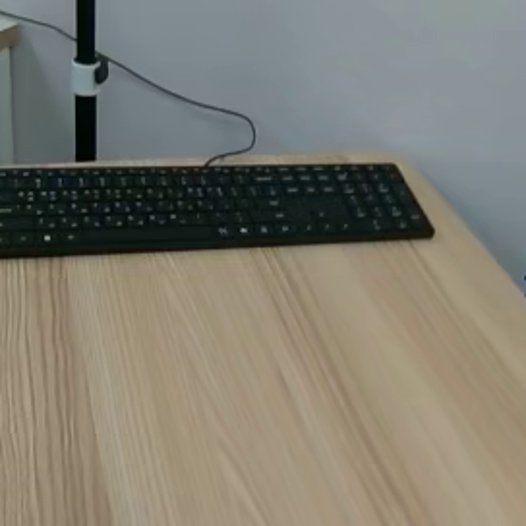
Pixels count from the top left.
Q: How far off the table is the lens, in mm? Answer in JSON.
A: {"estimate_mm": 409}
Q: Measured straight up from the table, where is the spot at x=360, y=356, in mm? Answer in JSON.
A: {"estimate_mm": 0}
